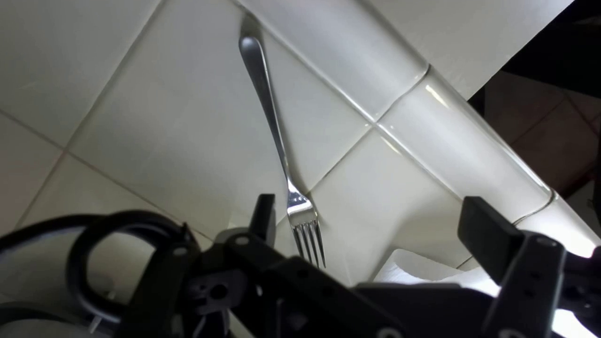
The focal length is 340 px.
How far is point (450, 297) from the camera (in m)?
0.091
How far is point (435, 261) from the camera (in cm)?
29.7
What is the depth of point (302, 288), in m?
0.085
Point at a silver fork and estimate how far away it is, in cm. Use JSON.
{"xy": [301, 211], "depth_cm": 26.8}
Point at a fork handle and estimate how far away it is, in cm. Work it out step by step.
Position in the image: (251, 49)
Endpoints: (247, 36), (288, 179)
Size in pixels = √((288 - 247)² + (179 - 36)²) = 149 px
True size ≈ 10.1 cm
Depth = focal length · true size / size in pixels = 340 · 10.1 / 149 = 23.0 cm
